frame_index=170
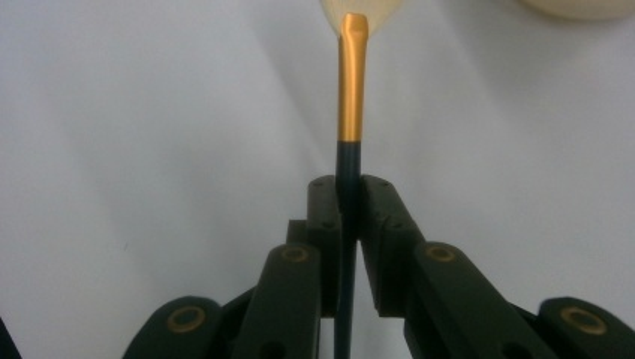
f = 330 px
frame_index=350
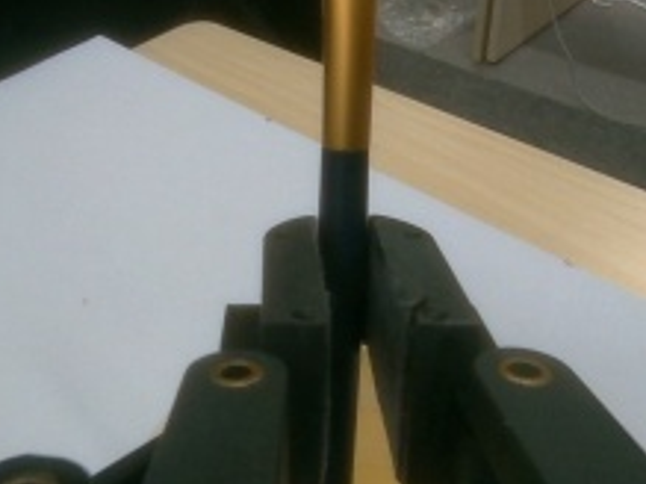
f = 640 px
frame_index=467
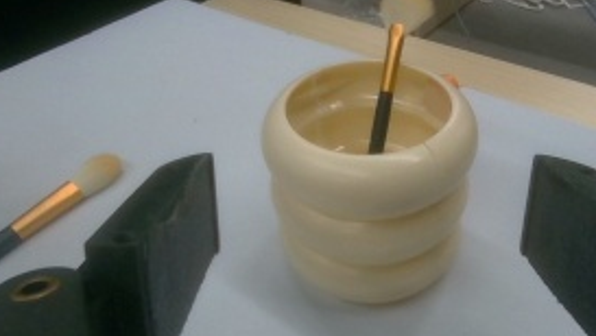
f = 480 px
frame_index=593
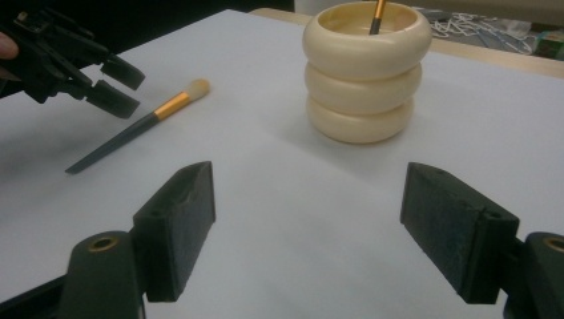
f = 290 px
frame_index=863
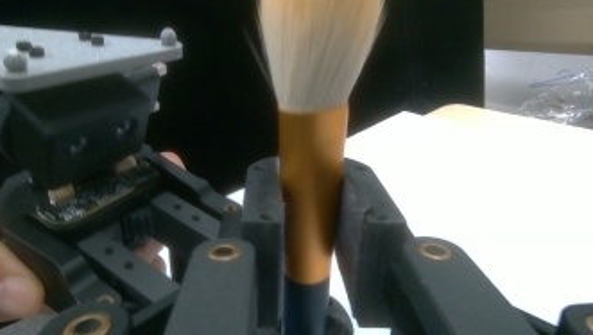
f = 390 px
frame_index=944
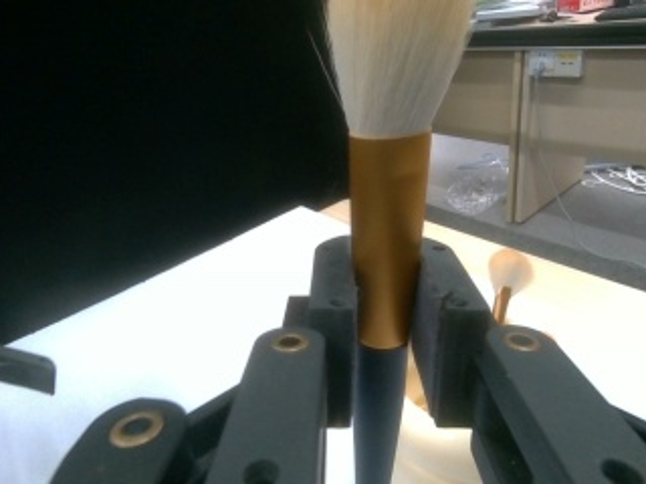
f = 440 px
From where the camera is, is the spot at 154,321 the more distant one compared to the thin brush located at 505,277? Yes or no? yes
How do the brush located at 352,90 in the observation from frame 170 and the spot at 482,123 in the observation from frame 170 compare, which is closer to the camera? the brush located at 352,90 in the observation from frame 170
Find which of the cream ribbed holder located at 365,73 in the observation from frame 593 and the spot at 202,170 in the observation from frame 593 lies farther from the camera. the cream ribbed holder located at 365,73 in the observation from frame 593
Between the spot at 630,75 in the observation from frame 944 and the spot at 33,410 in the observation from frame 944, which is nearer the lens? the spot at 33,410 in the observation from frame 944
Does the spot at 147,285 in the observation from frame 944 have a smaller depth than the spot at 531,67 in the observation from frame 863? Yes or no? yes
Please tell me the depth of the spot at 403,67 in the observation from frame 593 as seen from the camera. roughly 21.8cm
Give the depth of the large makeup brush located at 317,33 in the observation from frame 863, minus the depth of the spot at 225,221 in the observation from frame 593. -15.2cm
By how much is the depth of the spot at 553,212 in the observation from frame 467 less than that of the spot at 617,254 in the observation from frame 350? 24.8cm
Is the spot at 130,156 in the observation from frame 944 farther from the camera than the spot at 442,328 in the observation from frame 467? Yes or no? yes
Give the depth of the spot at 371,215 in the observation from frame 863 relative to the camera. roughly 7.5cm
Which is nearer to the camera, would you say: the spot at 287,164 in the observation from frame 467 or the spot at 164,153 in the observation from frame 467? the spot at 287,164 in the observation from frame 467
